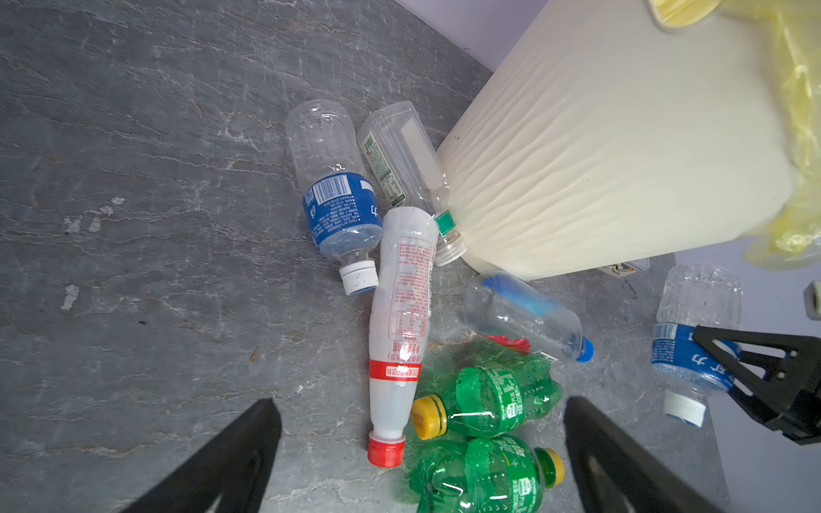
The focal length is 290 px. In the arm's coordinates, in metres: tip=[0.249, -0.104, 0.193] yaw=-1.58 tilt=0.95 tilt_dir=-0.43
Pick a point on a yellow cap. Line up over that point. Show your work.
Yellow cap: at (429, 415)
Spot straight below the gripper: (304, 392)
Offset right in the image: about 0.094 m
Offset up in the image: about -0.018 m
Image right, in the arm's axes = (cos(yaw), sin(yaw)) = (cos(-1.58), sin(-1.58)) = (-0.009, -1.000)
Image up, in the arm's axes = (-sin(yaw), cos(yaw)) = (1.000, -0.009)
Move = offset right * image right + offset up * image up = 0.094 * (-0.009, -1.000) + (-0.018) * (1.000, -0.009) = (-0.019, -0.094) m
New position = tip + move = (0.249, -0.104) + (-0.019, -0.094) = (0.230, -0.198) m
Length of the move = sqrt((-0.019)^2 + (-0.094)^2) = 0.096 m
Already lined up (within 0.02 m)? 0.096 >= 0.02, so no
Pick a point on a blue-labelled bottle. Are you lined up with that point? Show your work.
Blue-labelled bottle: at (335, 186)
Spot straight below the gripper: (304, 392)
Offset right in the image: about -0.006 m (measured parallel to the ground, though from here the point appears right of the landing spot)
Offset up in the image: about 0.147 m
Image right, in the arm's axes = (cos(yaw), sin(yaw)) = (cos(-1.58), sin(-1.58)) = (-0.009, -1.000)
Image up, in the arm's axes = (-sin(yaw), cos(yaw)) = (1.000, -0.009)
Move = offset right * image right + offset up * image up = -0.006 * (-0.009, -1.000) + 0.147 * (1.000, -0.009) = (0.147, 0.005) m
New position = tip + move = (0.249, -0.104) + (0.147, 0.005) = (0.396, -0.099) m
Length of the move = sqrt(0.147^2 + 0.005^2) = 0.147 m
Lined up (within 0.02 m)? 0.147 >= 0.02, so no
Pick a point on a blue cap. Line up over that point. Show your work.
Blue cap: at (588, 349)
Spot straight below the gripper: (304, 392)
Offset right in the image: about 0.327 m
Offset up in the image: about 0.037 m
Image right, in the arm's axes = (cos(yaw), sin(yaw)) = (cos(-1.58), sin(-1.58)) = (-0.009, -1.000)
Image up, in the arm's axes = (-sin(yaw), cos(yaw)) = (1.000, -0.009)
Move = offset right * image right + offset up * image up = 0.327 * (-0.009, -1.000) + 0.037 * (1.000, -0.009) = (0.034, -0.327) m
New position = tip + move = (0.249, -0.104) + (0.034, -0.327) = (0.283, -0.431) m
Length of the move = sqrt(0.034^2 + (-0.327)^2) = 0.329 m
Already lined up (within 0.02 m)? 0.329 >= 0.02, so no
